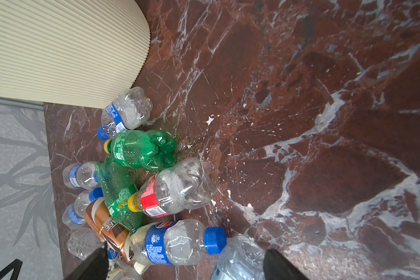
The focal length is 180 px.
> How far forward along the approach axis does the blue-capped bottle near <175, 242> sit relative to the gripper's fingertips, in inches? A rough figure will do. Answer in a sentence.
The remaining forward travel before the fingers are even with the blue-capped bottle near <175, 242> is 4 in.
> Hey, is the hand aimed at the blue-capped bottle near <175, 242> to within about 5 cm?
No.
